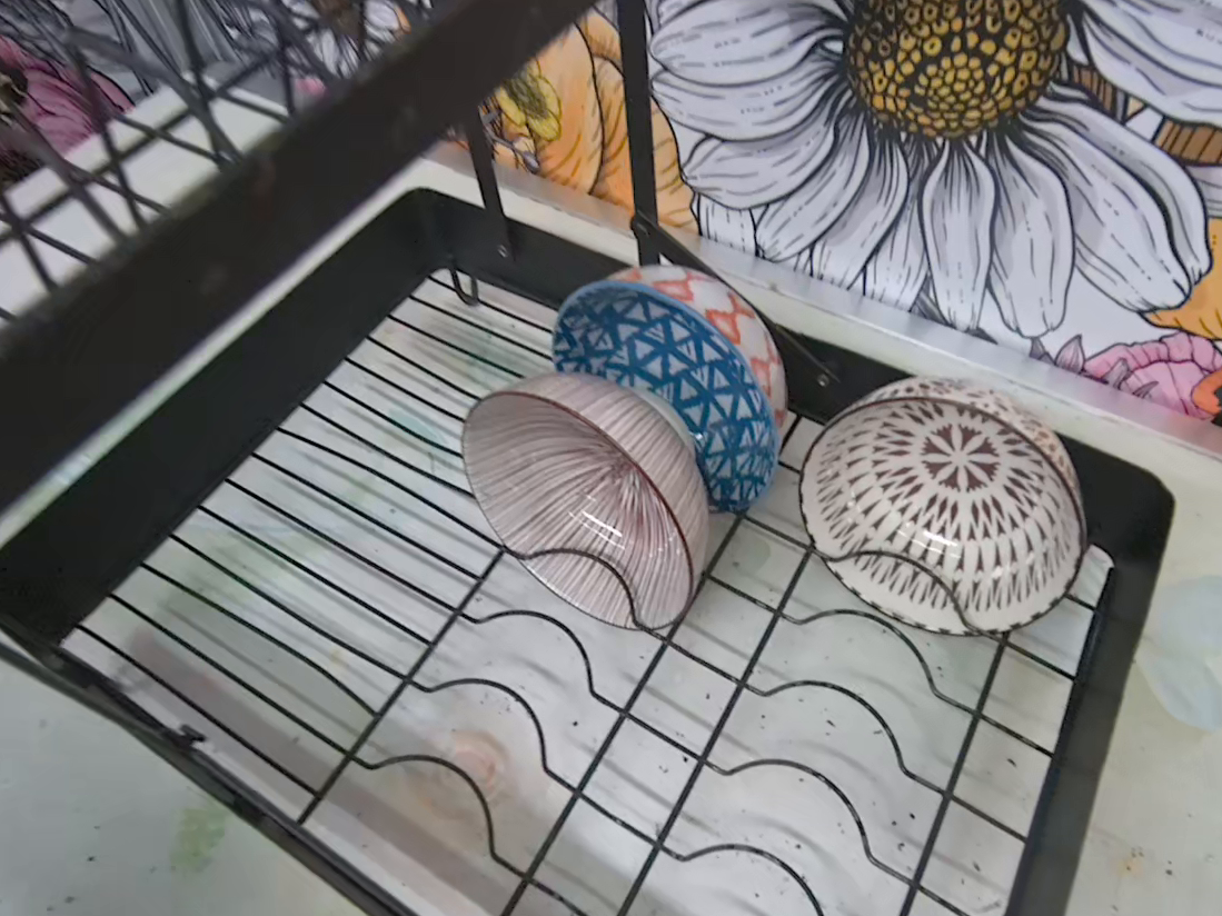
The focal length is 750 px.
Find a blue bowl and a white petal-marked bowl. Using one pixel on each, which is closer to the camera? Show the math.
Blue bowl: at (634, 340), depth ≈ 30.1 cm
White petal-marked bowl: at (939, 479), depth ≈ 33.9 cm
Compare the depths: 30.1 < 33.9
Closer to the camera: blue bowl
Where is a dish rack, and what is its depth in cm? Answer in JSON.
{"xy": [723, 840], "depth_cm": 29.1}
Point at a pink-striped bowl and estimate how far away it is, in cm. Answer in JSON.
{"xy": [583, 469], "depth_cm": 34.7}
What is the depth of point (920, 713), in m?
0.31
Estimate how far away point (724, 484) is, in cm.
31.7
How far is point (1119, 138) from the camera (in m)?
0.35
